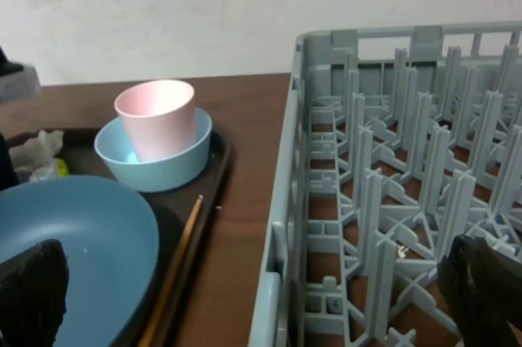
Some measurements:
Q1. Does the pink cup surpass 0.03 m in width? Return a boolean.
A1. True

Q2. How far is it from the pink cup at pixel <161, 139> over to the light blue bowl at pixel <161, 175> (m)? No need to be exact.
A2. 0.03 m.

